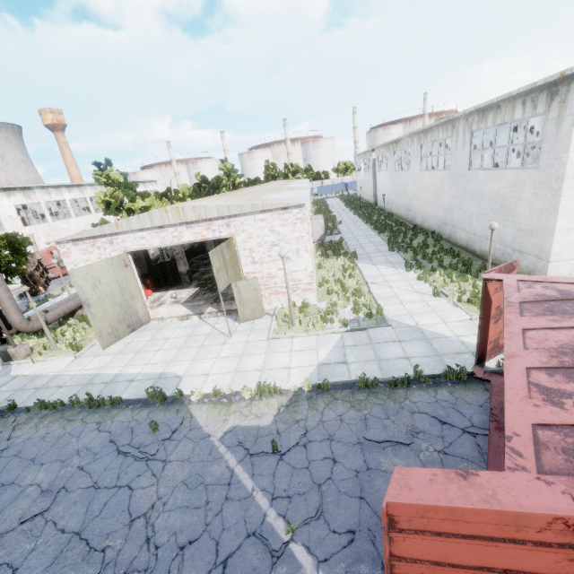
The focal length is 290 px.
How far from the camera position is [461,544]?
290 centimetres

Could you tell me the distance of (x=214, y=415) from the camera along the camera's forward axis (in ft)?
27.9

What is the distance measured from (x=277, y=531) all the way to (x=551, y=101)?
16405 millimetres

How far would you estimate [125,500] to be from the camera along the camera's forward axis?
6.52m

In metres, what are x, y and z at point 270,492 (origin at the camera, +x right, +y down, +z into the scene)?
(-0.36, 4.43, 6.17)

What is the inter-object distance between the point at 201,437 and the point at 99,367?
707cm

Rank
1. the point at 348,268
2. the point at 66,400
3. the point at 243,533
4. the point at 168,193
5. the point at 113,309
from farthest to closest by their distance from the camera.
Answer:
the point at 168,193 > the point at 348,268 > the point at 113,309 > the point at 66,400 > the point at 243,533

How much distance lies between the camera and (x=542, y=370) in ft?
13.4

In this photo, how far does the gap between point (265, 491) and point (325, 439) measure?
1.82 m

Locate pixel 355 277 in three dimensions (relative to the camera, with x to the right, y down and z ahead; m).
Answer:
(3.93, -0.54, 16.44)

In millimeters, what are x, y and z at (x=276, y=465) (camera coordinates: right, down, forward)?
(-243, 4187, 6750)

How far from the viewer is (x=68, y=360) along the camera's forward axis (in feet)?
42.3

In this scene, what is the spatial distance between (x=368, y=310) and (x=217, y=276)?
6634 mm

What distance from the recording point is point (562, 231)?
1138cm

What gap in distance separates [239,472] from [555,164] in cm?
1516

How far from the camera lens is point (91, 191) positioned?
1786 inches

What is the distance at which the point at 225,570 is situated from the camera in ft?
16.5

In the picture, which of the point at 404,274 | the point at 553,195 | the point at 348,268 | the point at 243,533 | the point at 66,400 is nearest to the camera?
the point at 243,533

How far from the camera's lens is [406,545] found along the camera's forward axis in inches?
120

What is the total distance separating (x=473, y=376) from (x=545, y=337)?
4.03 metres

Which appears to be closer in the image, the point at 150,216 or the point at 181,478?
the point at 181,478

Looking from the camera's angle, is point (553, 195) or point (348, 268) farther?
point (348, 268)

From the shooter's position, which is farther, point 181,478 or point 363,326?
point 363,326
